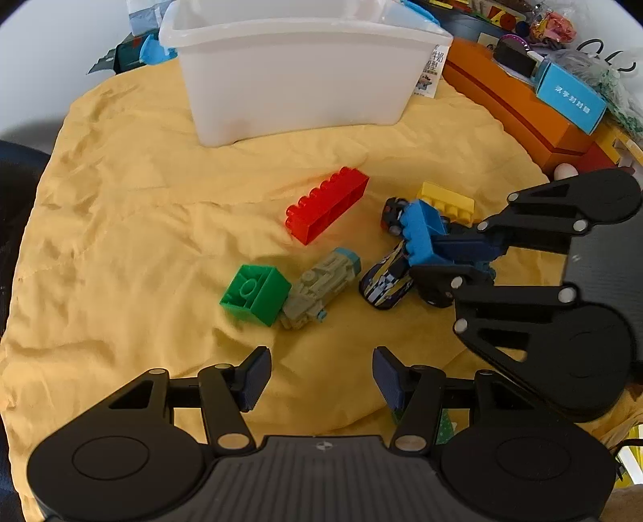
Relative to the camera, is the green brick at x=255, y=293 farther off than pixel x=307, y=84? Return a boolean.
false
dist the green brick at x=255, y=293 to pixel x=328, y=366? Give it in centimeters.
6.2 centimeters or so.
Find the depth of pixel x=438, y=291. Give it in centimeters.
17.4 centimeters.
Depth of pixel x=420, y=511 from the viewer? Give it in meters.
0.038 meters from the camera.
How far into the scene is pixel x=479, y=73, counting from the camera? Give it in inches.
Roughly 13.9 inches.
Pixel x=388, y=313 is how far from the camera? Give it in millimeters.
The depth is 199 millimeters.
